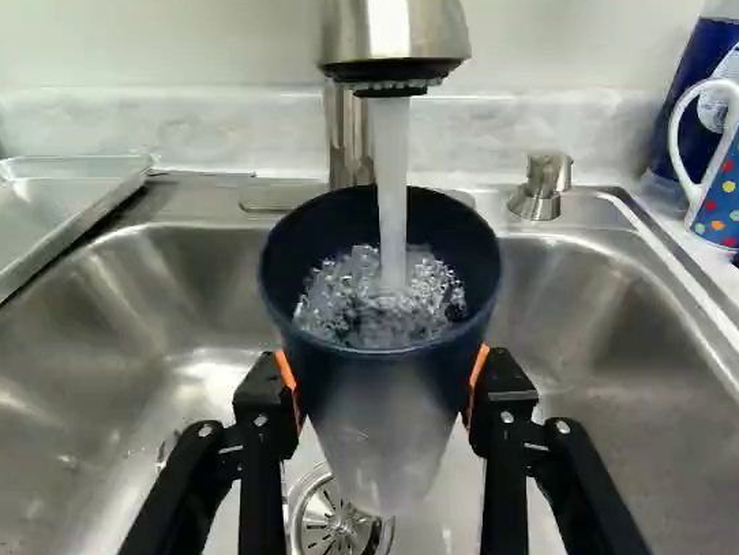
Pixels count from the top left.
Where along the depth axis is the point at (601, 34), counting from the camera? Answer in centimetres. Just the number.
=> 33
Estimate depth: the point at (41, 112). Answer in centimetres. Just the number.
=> 41
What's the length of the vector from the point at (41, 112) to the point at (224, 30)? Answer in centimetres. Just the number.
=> 27
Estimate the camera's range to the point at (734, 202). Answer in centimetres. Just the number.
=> 26
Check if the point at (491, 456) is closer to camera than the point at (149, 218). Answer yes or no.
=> Yes.
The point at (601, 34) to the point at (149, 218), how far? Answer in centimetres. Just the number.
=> 52
